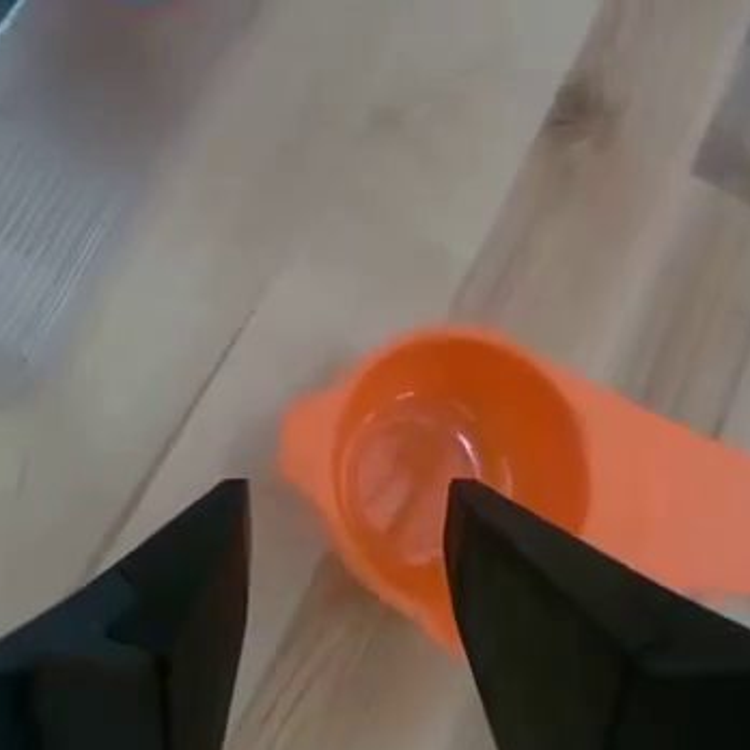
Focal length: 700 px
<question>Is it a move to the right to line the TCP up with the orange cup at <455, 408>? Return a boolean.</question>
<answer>True</answer>
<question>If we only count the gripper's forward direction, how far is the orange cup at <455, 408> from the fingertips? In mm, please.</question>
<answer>50 millimetres.</answer>
